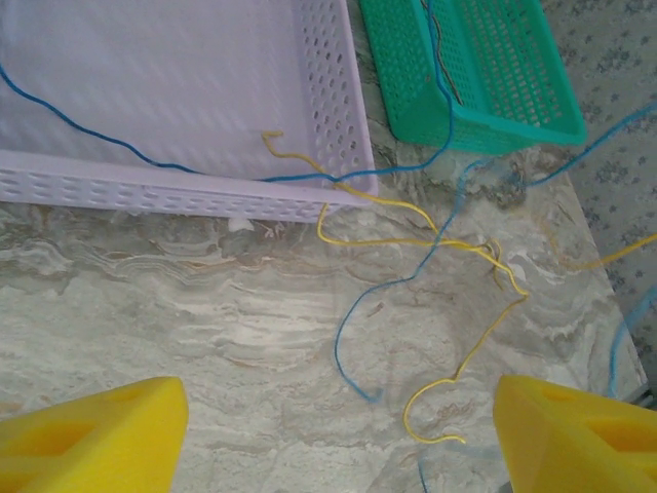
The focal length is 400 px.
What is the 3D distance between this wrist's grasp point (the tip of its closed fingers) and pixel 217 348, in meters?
0.22

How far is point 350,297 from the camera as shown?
14.51 inches

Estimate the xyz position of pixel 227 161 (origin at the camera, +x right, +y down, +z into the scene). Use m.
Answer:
(-0.090, -0.073, 0.343)

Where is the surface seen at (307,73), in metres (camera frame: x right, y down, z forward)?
(-0.026, -0.173, 0.401)

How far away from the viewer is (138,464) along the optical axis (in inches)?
2.88

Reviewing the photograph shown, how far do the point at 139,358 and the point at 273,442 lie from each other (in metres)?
0.11

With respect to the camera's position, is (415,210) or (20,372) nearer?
(20,372)

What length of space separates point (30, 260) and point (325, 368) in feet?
0.73

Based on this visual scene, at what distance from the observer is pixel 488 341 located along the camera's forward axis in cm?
44.4

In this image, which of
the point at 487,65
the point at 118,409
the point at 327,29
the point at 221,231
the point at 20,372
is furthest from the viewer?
the point at 487,65

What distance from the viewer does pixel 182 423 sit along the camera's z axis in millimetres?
93

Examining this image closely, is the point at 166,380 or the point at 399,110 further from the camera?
the point at 399,110

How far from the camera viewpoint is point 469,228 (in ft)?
1.60

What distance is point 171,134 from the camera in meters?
0.32

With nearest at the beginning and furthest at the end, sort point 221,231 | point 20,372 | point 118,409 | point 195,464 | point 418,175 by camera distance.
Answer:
1. point 118,409
2. point 20,372
3. point 195,464
4. point 221,231
5. point 418,175

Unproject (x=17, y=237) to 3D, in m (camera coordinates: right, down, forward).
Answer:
(-0.200, -0.006, 0.252)

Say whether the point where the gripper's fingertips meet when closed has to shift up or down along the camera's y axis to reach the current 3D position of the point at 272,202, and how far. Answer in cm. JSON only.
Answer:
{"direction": "up", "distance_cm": 6.8}

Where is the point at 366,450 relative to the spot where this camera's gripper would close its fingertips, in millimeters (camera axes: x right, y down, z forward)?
(26, 133, 238)

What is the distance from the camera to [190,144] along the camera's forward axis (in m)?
0.33

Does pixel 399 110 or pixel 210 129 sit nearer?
pixel 210 129

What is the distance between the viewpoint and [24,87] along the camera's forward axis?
276 mm

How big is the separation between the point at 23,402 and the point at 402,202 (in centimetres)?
35.4

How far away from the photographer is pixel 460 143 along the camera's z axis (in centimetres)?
48.2

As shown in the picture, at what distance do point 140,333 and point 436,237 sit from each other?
31.3 cm

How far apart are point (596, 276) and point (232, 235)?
56.7cm

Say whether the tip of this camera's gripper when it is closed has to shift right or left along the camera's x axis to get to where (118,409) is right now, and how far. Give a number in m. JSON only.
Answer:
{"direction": "left", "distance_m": 0.041}

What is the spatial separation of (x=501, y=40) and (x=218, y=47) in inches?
16.17
